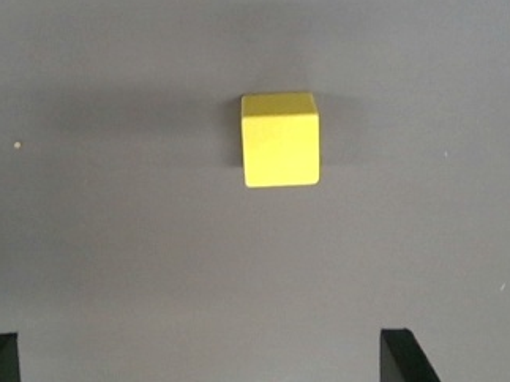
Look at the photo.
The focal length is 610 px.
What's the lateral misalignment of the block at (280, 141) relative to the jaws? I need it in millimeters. 38mm to the right
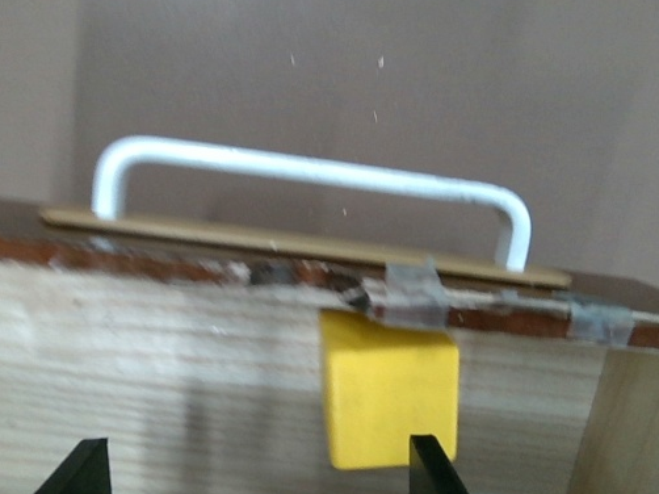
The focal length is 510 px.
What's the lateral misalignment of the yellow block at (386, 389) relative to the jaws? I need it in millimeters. 44mm to the right
